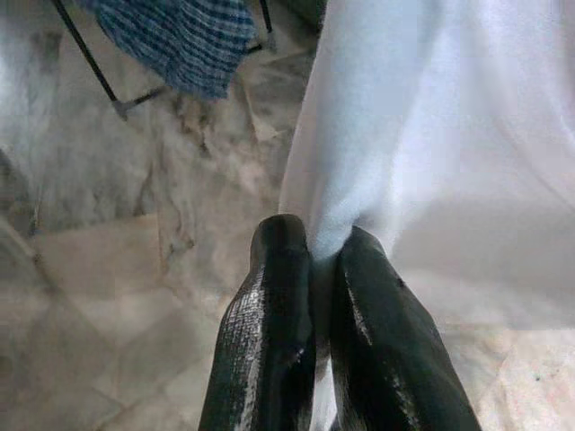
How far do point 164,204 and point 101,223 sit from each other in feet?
0.507

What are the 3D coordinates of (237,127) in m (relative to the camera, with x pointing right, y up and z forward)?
(-0.148, 0.249, 1.023)

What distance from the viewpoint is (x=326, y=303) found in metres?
0.074

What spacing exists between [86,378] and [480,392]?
0.819m

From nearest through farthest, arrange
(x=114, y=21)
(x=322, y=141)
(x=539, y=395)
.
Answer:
1. (x=322, y=141)
2. (x=114, y=21)
3. (x=539, y=395)

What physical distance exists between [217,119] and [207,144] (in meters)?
0.089

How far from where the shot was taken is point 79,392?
75.2cm

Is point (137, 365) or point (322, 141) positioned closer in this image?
point (322, 141)

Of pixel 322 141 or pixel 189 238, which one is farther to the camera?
pixel 189 238

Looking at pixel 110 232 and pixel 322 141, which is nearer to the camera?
pixel 322 141

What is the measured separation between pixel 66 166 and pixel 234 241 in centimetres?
48.8

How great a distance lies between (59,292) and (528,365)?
1.043 metres

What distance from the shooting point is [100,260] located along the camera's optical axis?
84.0 cm

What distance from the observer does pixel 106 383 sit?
29.60 inches

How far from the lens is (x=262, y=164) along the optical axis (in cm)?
96.8

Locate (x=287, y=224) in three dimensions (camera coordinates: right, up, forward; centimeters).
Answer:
(-0.1, -0.2, 7.4)

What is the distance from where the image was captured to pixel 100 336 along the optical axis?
2.586 feet

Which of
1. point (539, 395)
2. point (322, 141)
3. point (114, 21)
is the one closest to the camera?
point (322, 141)

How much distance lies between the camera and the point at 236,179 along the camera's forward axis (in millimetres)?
945

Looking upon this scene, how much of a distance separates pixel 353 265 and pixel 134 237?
88.2 cm

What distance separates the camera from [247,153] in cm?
98.3

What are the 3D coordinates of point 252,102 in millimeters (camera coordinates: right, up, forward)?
(-109, 331, 1067)

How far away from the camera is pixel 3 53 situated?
1119 mm
